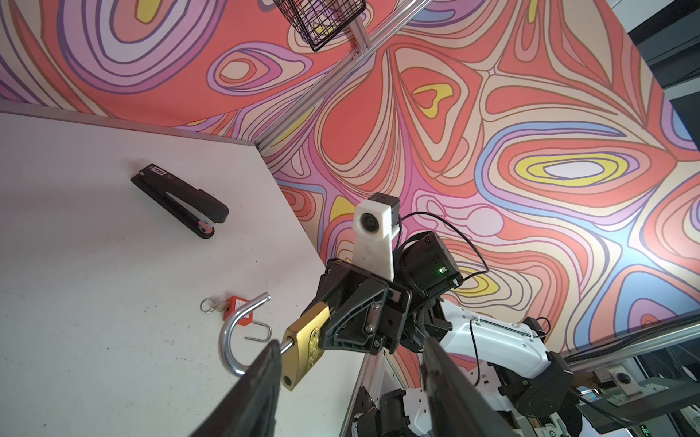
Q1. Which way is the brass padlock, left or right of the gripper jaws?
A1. Left.

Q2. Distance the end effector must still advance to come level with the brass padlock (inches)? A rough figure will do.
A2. 2in.

